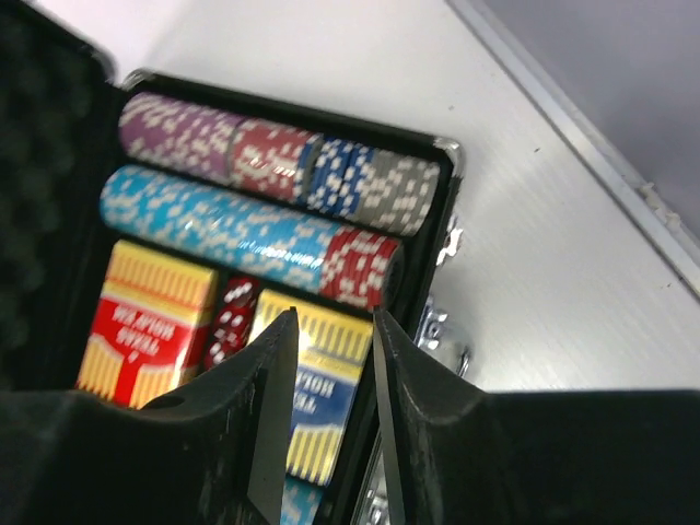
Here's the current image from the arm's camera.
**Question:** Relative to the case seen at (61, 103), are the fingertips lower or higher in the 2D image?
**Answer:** The fingertips are lower in the 2D image.

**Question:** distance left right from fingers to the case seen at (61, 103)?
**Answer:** Roughly 6.0 inches to the left.

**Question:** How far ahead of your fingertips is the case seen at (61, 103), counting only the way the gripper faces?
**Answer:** Around 5.4 inches to go.

